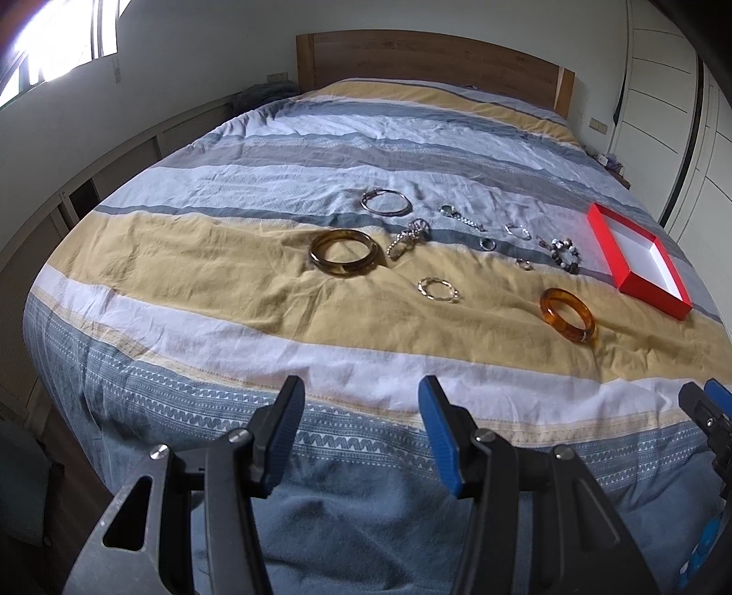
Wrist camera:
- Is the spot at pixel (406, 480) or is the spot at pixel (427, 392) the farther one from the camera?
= spot at pixel (406, 480)
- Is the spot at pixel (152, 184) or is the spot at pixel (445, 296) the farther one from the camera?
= spot at pixel (152, 184)
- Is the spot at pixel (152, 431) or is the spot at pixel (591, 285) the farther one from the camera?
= spot at pixel (591, 285)
